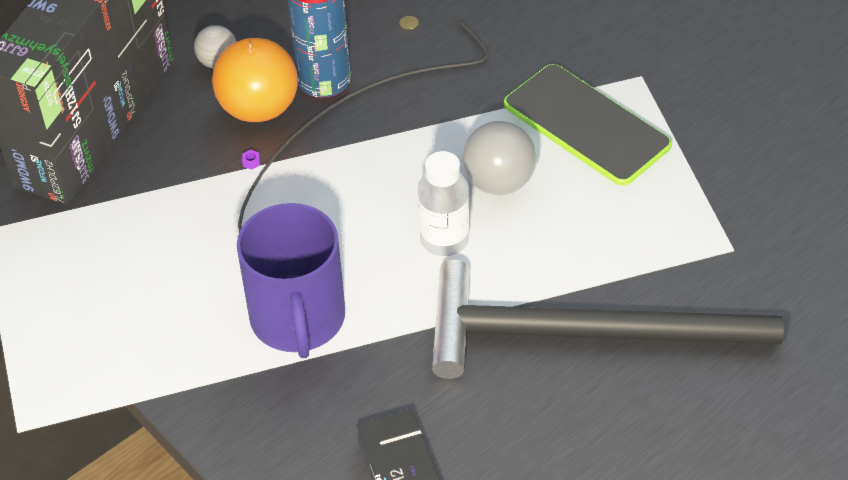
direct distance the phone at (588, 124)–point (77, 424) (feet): 3
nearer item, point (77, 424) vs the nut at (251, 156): nut at (251, 156)
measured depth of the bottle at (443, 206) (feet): 5
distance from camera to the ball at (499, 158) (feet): 5
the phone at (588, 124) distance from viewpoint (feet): 5
